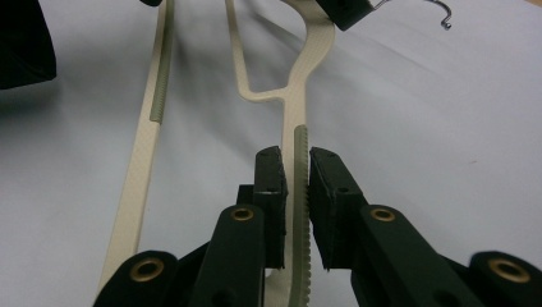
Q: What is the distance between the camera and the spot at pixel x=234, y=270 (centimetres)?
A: around 5.0 cm
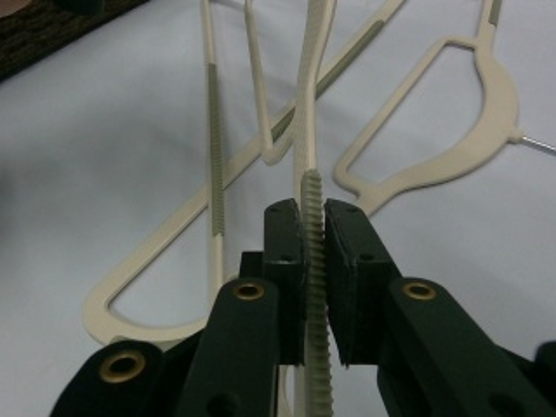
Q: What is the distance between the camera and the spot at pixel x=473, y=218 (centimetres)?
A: around 18.0 cm
